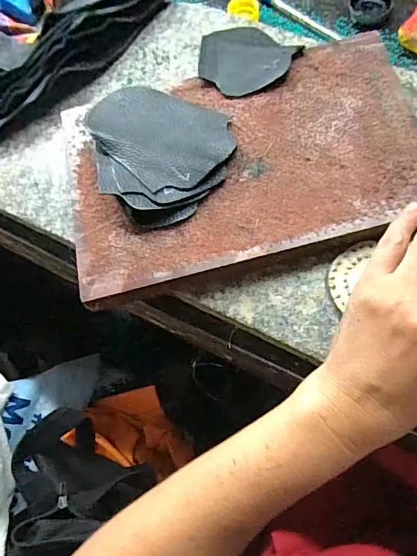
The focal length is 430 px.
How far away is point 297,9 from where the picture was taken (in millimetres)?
477

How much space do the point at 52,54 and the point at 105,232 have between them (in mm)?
184

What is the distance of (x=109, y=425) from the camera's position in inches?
21.23

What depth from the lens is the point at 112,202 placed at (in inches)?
14.36

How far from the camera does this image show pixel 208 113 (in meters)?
0.38

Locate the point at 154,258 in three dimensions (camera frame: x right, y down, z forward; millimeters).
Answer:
(-39, -12, 336)

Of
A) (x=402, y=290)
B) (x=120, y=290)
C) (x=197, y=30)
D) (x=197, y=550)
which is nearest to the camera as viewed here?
(x=402, y=290)

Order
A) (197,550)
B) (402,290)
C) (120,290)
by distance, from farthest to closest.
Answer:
1. (120,290)
2. (197,550)
3. (402,290)

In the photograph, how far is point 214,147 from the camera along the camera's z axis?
356mm

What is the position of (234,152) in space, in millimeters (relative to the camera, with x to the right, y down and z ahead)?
(22, -95, 358)

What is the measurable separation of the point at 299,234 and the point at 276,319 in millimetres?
64

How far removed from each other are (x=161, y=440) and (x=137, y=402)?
57mm

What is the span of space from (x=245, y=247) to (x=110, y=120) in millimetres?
150

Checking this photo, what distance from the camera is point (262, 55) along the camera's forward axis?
0.39m

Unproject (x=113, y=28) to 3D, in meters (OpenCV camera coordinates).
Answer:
(-0.081, -0.219, 0.446)

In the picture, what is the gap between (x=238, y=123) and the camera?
374mm

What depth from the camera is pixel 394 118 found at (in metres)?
0.35

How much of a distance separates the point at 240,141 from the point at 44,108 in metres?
0.20

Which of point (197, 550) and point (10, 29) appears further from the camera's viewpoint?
point (10, 29)

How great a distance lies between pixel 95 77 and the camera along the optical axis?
459mm

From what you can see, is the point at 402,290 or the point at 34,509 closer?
the point at 402,290

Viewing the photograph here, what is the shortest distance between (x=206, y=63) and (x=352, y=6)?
177 mm

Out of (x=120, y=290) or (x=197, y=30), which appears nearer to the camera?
(x=120, y=290)
